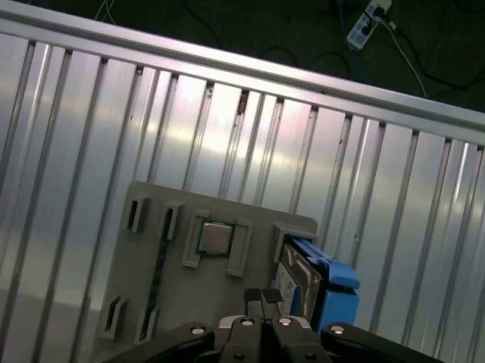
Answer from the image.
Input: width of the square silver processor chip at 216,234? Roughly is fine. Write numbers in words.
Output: three centimetres
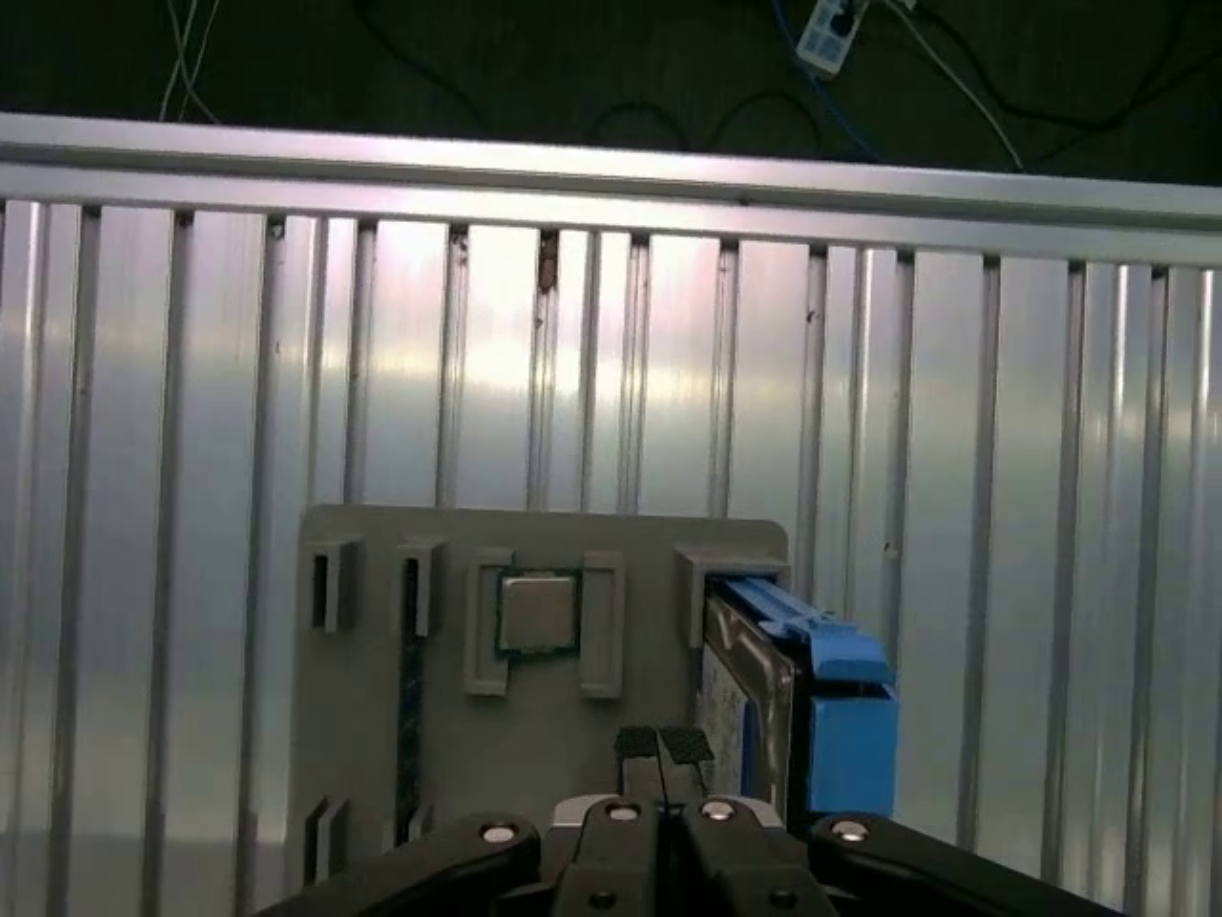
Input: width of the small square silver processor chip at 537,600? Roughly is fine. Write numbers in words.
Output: three centimetres
